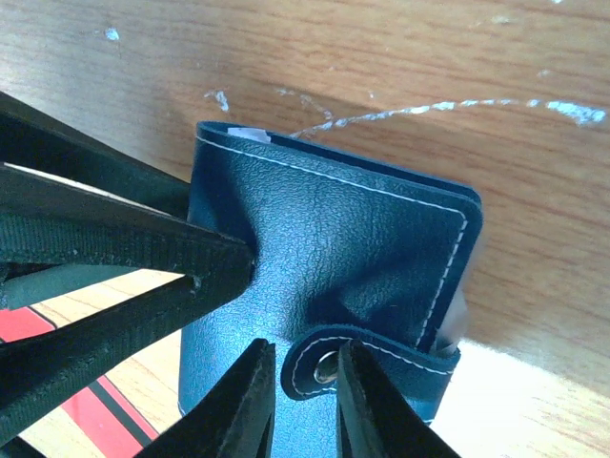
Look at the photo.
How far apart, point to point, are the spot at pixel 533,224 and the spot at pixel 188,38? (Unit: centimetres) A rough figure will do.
~11 centimetres

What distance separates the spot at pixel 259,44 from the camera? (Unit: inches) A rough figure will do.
I'd estimate 4 inches.

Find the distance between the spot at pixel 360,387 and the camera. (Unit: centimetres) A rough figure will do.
The spot at pixel 360,387 sits about 7 centimetres away.

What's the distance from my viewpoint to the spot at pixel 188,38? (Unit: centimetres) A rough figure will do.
Around 11 centimetres.

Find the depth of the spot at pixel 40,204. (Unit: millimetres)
62 millimetres.

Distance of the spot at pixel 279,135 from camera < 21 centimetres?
yes

